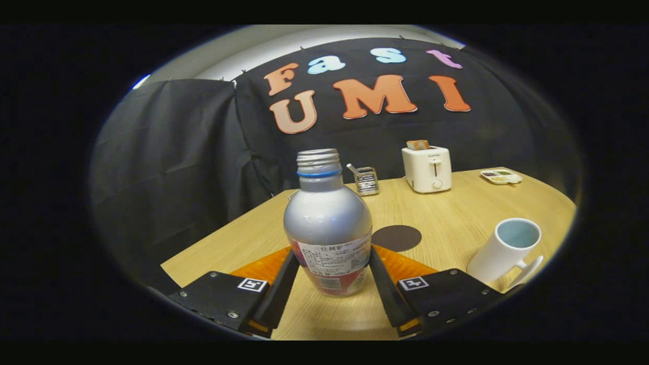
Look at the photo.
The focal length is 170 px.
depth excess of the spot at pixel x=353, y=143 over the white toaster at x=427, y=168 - 450 mm
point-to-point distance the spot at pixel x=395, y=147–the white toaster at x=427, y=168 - 378 mm
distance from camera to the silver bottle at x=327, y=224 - 101 mm
